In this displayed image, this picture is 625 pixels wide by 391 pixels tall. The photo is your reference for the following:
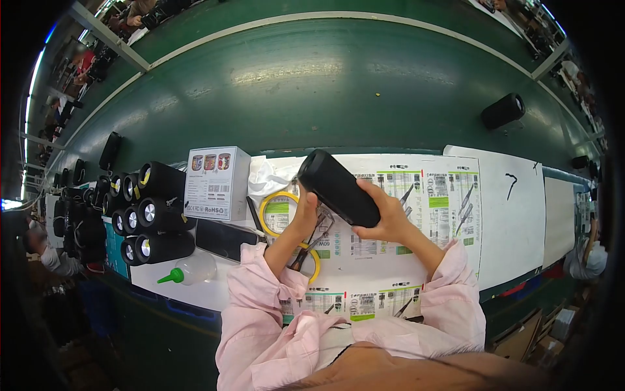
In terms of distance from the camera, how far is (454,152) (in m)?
0.370

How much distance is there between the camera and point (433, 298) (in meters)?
0.304

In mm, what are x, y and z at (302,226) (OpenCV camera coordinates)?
(-10, 43, 325)

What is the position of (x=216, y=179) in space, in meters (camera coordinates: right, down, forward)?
(-0.178, -0.040, 0.353)

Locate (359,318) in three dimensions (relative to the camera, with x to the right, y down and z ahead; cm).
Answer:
(11.1, 25.9, 37.2)

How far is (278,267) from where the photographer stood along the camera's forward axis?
356 millimetres

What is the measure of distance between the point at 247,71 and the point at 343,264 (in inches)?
22.01

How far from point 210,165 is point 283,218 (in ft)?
0.609

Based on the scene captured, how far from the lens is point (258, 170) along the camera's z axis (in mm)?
411

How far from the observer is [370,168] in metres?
0.398

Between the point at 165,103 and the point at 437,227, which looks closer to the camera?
the point at 437,227

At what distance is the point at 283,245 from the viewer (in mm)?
350

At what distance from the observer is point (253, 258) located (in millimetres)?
356

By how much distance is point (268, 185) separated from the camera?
401 millimetres

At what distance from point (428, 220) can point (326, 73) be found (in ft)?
1.420

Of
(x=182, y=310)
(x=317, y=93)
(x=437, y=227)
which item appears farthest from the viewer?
(x=182, y=310)

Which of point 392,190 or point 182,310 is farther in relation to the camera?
point 182,310

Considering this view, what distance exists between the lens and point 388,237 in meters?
0.313

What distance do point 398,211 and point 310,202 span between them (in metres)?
0.151

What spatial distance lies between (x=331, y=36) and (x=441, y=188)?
1.754 feet

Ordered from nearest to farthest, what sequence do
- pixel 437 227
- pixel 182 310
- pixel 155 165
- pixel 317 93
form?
pixel 155 165 → pixel 437 227 → pixel 317 93 → pixel 182 310

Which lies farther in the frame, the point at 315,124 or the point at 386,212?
the point at 315,124

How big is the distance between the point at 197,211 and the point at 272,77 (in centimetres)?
38.5
